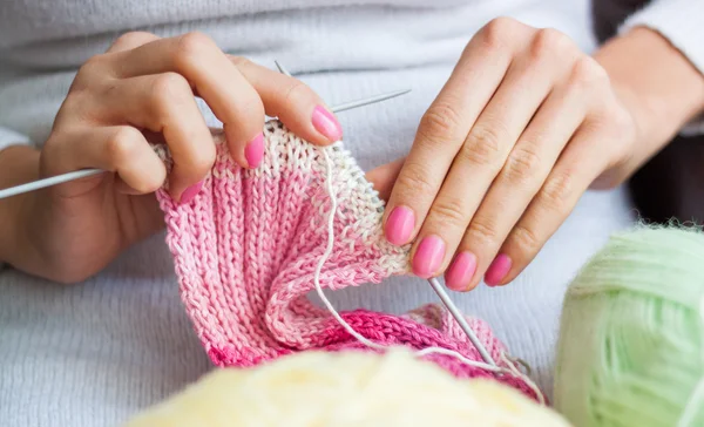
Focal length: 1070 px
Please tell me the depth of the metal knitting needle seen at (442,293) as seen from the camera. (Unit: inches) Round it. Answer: 16 in.
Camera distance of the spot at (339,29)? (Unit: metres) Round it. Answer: 0.49 m.
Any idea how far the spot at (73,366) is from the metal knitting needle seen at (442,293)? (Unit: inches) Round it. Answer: 6 in.
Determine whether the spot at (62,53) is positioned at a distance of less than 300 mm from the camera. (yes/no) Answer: No.
